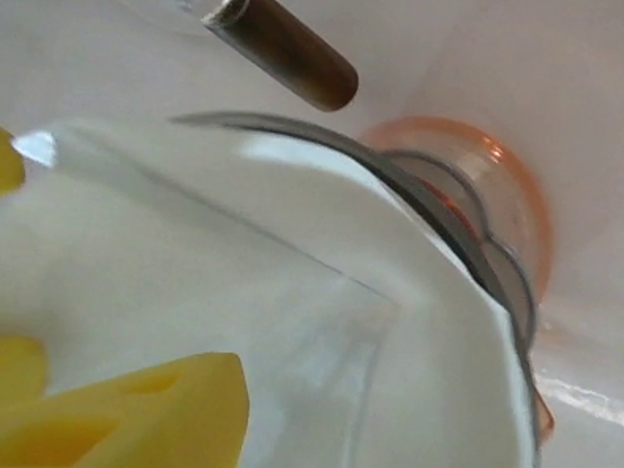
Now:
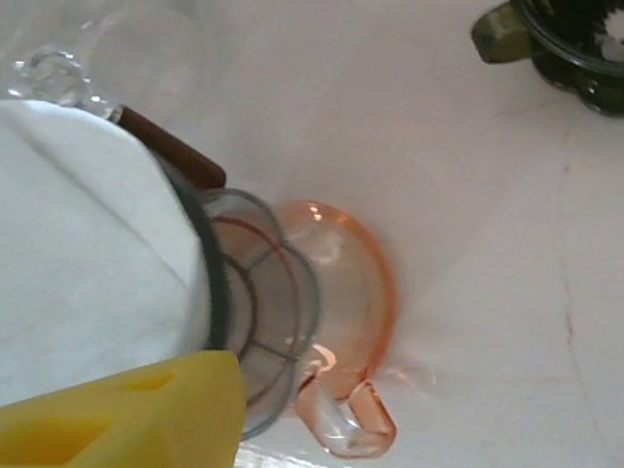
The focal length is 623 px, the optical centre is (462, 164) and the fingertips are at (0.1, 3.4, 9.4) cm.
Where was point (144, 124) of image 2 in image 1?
[274, 8]
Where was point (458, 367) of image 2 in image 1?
[613, 338]
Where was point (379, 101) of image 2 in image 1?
[555, 0]
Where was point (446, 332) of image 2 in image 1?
[603, 298]
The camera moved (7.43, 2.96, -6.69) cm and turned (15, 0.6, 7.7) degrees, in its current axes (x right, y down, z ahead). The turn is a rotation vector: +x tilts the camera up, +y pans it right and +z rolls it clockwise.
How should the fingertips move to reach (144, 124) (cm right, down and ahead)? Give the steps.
Same point in image 1: (274, 8)
Lens distortion: small
Without the rotation = (274, 8) rotated by (-15, -0.6, -7.7) degrees = (264, 200)
Disparity in x = 264 − 144 = 120 px
Pixels from centre = 264 − 462 = -198 px
Depth = (focal length × move right − pixels from centre × move ahead) / disparity = (623 × 7.43 − (-198) × (-6.69)) / 120 = (4628.89 − 1324.62) / 120 = 3304.27 / 120 = 27.5 cm
Right of the camera = (x − centre x) × depth / focal length = (144 − 462) × 27.5 / 623 = -14.0 cm
Down from the camera = (y − centre y) × depth / focal length = (124 − 164) × 27.5 / 623 = -1.8 cm
From the fingertips = (right, down, depth) − fingertips = (-14.0, -1.8, 27.5) − (0.1, 3.4, 9.4) = (-14.1, -5.2, 18.1) cm
If I closed now, would that point be between the fingertips? no
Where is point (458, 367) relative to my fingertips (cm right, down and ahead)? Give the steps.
Same point in image 1: (613, 338)
Lens distortion: small
Without the rotation = (613, 338) rotated by (-15, -0.6, -7.7) degrees = (659, 506)
Disparity in x = 659 − 458 = 201 px
Pixels from centre = 659 − 462 = 197 px
Depth = (focal length × move right − pixels from centre × move ahead) / disparity = (623 × 7.43 − 197 × (-6.69)) / 201 = (4628.89 − (-1317.93)) / 201 = 5946.82 / 201 = 29.6 cm
Right of the camera = (x − centre x) × depth / focal length = (458 − 462) × 29.6 / 623 = -0.2 cm
Down from the camera = (y − centre y) × depth / focal length = (367 − 164) × 29.6 / 623 = 9.6 cm
From the fingertips = (right, down, depth) − fingertips = (-0.2, 9.6, 29.6) − (0.1, 3.4, 9.4) = (-0.3, 6.2, 20.2) cm
If I closed now, would that point be between the fingertips? no
